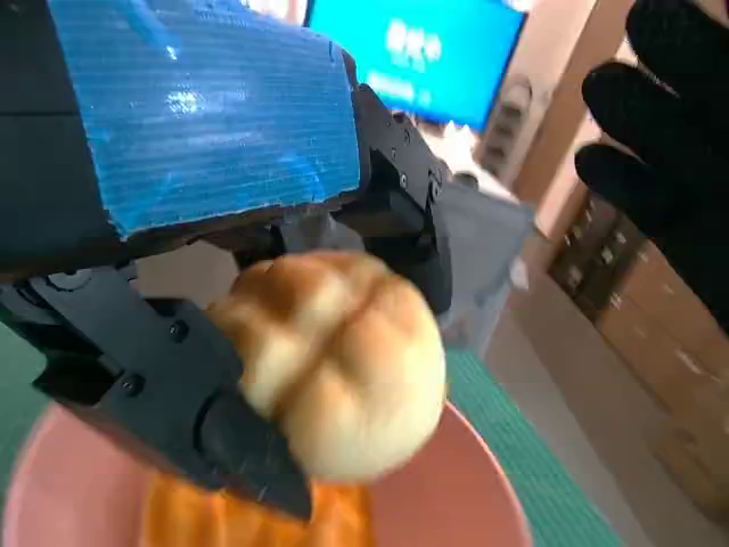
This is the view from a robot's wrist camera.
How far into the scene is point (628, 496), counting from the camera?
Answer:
62 in
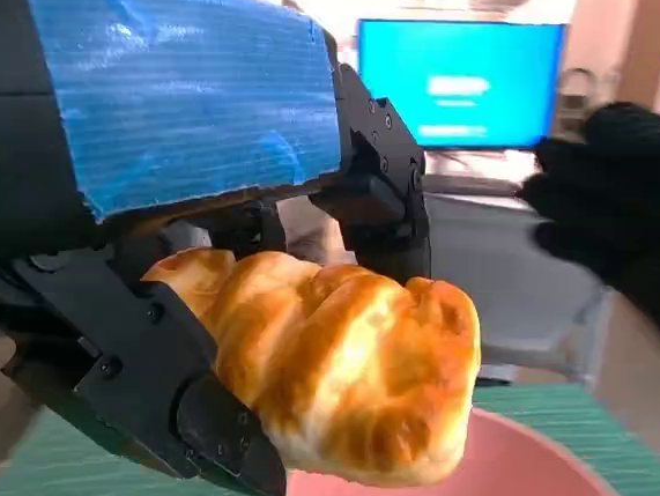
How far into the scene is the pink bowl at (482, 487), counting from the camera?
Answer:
13 in
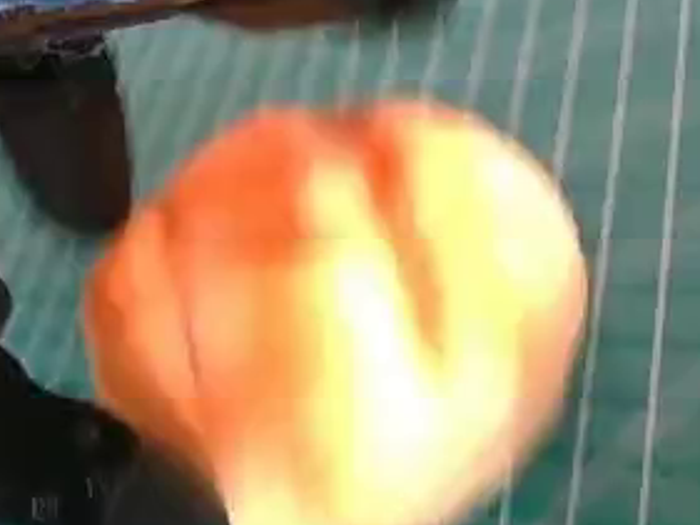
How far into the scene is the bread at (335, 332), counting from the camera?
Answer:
5 in
